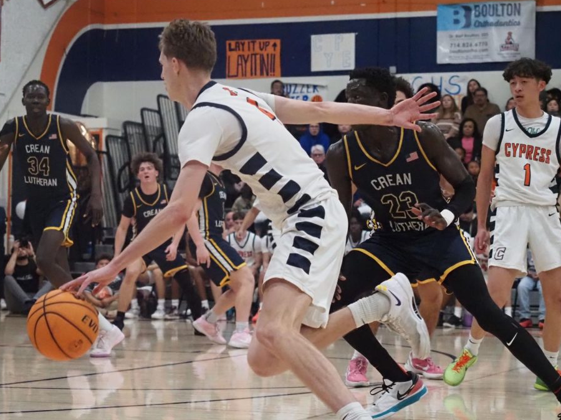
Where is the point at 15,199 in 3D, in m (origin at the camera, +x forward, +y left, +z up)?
(18.54, 4.76, 0.19)

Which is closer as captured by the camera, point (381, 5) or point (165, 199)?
point (165, 199)

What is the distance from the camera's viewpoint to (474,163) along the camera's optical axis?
15.5 m

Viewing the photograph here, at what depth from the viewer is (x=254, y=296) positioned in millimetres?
15152

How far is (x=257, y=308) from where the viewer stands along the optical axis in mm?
14902

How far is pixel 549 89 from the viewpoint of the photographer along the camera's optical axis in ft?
58.8

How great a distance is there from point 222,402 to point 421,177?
1.75 meters

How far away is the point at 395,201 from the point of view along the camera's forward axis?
5796 mm

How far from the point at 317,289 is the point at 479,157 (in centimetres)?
1267

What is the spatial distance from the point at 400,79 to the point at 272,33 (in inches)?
575

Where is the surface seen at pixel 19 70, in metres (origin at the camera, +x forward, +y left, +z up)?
(19.54, 4.95, 2.64)

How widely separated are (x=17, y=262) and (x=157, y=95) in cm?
619

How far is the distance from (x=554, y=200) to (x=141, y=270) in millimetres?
6270

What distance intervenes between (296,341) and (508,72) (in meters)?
3.05

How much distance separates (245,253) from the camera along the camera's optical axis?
15332 mm

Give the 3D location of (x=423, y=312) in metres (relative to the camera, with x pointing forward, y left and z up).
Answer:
(7.28, -1.01, -0.72)

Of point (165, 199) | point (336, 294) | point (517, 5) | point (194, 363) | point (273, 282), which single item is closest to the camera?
point (273, 282)

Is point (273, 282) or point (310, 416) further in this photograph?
point (310, 416)

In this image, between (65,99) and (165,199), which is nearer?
(165,199)

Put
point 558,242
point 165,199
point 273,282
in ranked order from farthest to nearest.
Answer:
point 165,199 → point 558,242 → point 273,282

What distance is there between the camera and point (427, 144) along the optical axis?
569 cm

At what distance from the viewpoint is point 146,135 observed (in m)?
20.0

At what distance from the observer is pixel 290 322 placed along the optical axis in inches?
161
